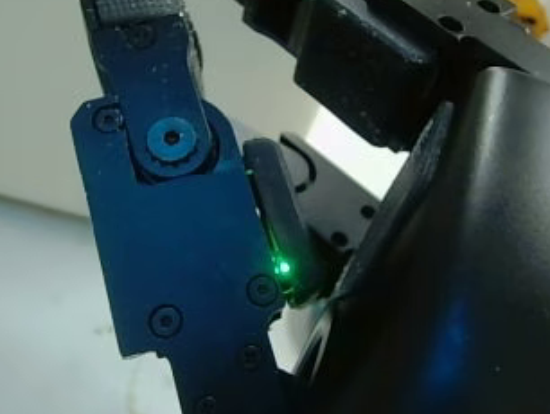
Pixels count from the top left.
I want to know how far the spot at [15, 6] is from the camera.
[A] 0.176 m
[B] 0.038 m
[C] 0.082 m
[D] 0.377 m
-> [A] 0.176 m
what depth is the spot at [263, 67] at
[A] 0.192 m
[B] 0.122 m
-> [A] 0.192 m
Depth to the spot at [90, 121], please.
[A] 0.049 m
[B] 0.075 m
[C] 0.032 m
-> [B] 0.075 m
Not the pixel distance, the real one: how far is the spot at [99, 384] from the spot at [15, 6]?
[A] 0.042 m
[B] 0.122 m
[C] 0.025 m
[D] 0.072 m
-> [B] 0.122 m
